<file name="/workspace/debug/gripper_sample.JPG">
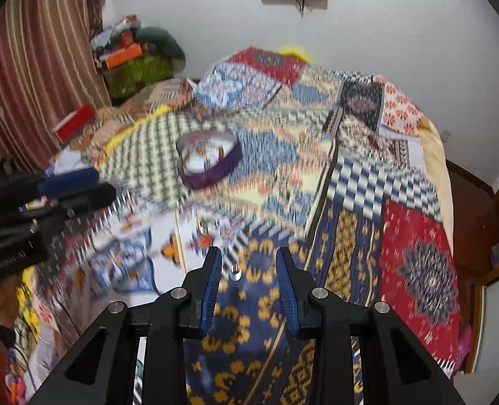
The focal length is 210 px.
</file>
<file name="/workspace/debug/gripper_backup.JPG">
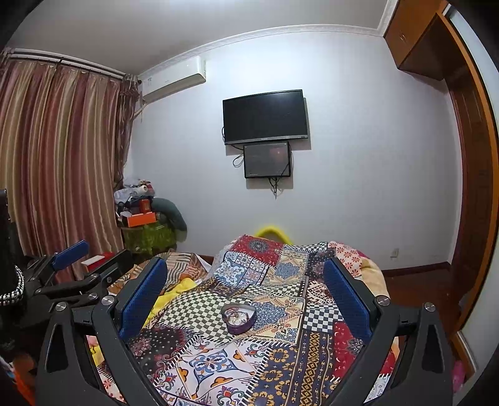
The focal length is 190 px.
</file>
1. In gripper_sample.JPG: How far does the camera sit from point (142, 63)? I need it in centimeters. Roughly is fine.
116
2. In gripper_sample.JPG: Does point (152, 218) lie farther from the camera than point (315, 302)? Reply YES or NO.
YES
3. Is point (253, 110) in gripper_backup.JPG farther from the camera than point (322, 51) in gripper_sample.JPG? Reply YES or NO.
YES
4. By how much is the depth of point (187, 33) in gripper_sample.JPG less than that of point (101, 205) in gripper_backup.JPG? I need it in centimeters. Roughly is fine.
42
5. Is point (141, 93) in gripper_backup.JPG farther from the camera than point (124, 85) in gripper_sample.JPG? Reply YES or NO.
YES
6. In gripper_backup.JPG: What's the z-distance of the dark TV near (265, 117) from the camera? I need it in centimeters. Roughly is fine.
151
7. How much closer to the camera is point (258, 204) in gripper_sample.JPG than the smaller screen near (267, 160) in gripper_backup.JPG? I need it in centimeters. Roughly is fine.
134
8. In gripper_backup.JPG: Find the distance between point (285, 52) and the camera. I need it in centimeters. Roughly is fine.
139
